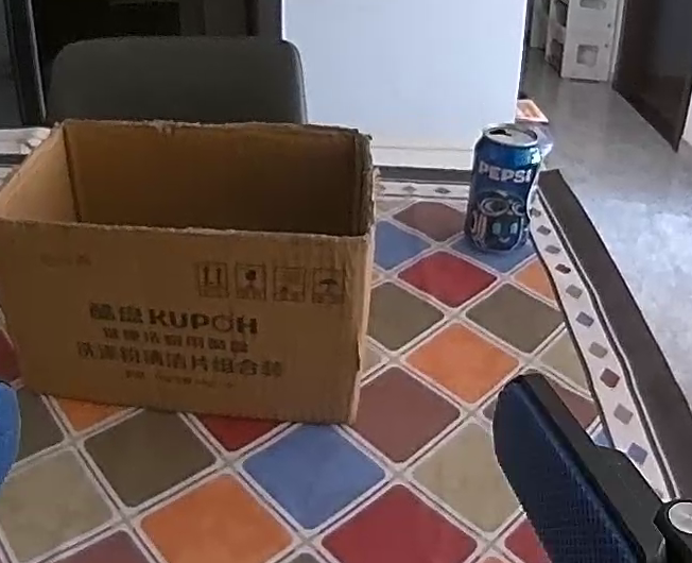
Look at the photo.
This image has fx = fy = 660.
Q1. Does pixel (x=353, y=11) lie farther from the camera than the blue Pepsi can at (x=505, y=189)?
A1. yep

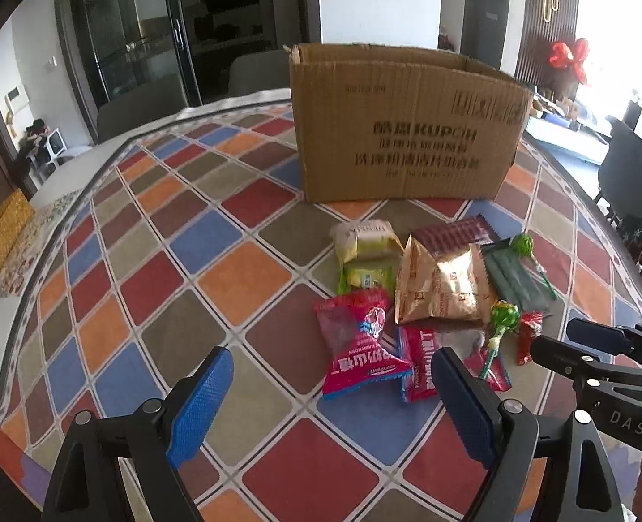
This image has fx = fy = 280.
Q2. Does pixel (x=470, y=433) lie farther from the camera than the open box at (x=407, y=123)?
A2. nope

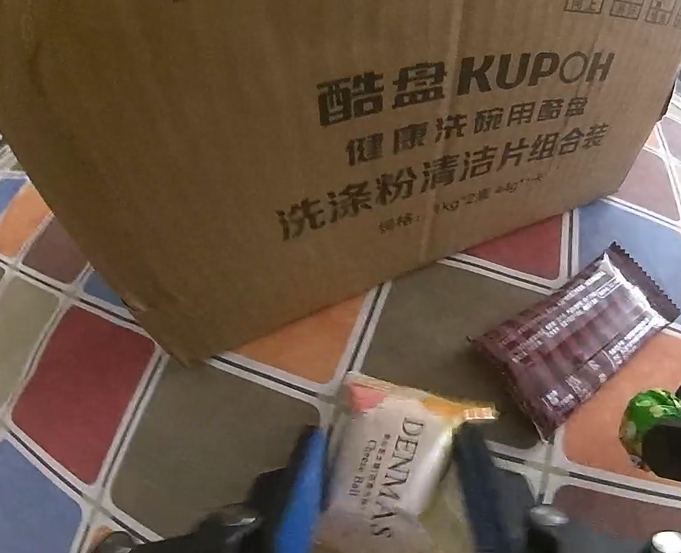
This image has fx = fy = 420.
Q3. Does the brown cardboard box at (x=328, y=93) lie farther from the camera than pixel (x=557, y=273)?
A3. nope

